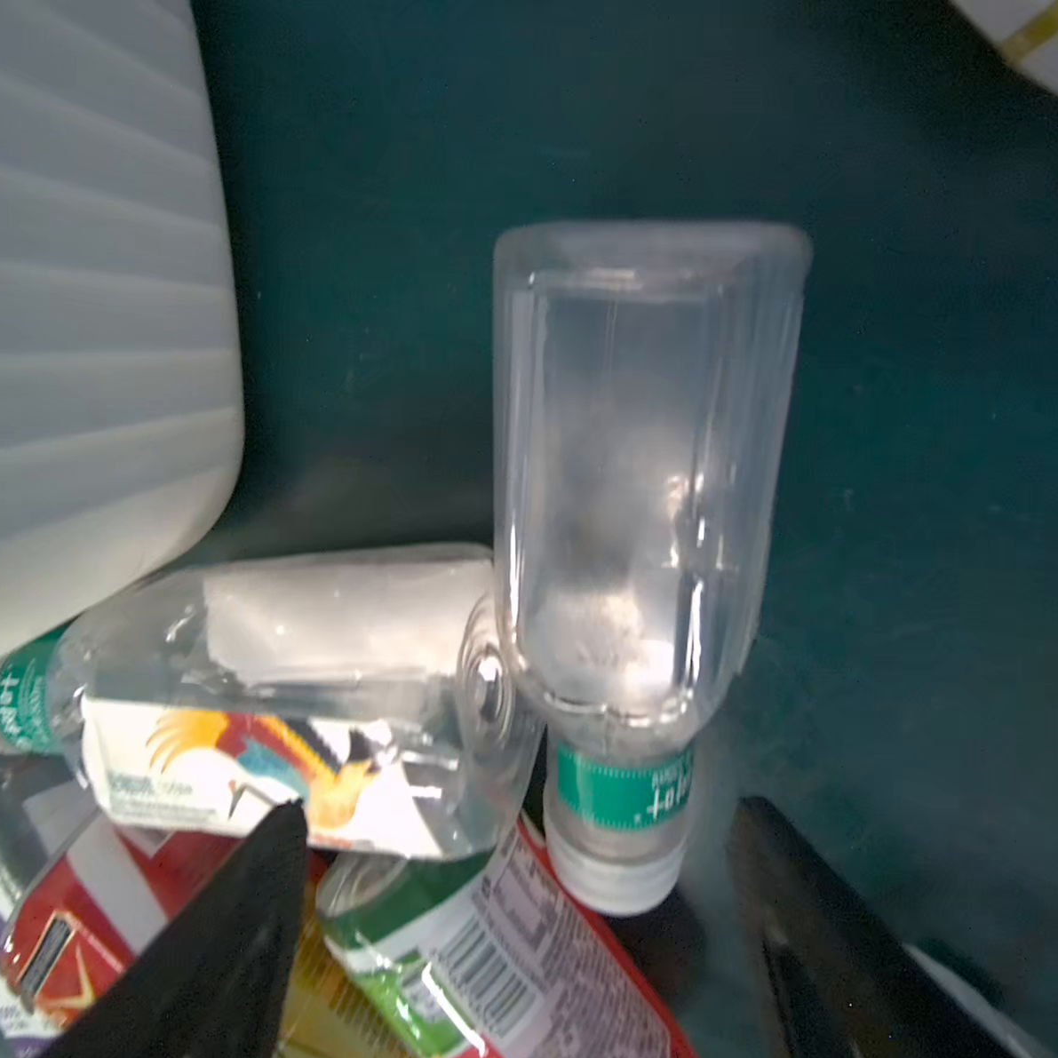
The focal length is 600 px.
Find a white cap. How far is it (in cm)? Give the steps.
Location: (620, 890)
Endpoints: (552, 862), (676, 880)
Span in the image = sqrt((676 - 552)^2 + (880 - 862)^2) = 125 px
Actual span ≈ 3.3 cm
Distance from the camera = focal length * actual span / span in the image = 600 * 3.3 / 125 = 15.8 cm
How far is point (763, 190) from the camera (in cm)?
15.2
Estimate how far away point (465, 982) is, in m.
0.149
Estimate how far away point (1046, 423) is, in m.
0.149
